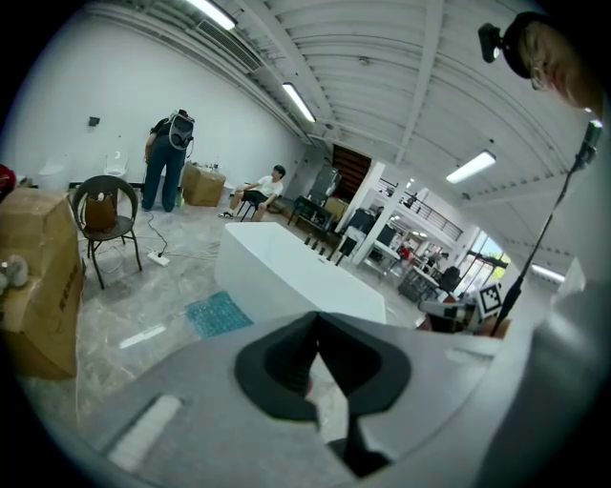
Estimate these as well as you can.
Ranking the point at [293, 243] and the point at [227, 207] by depth, the farther comes out as the point at [227, 207].
The direct distance between the point at [261, 228] and the point at [293, 243] works out to thirty-seven centimetres.
In this image, the depth of the point at [404, 184] is roughly two hundred eighty centimetres.
The nearer to the camera, of the point at [358, 209] and the point at [305, 179], is the point at [358, 209].
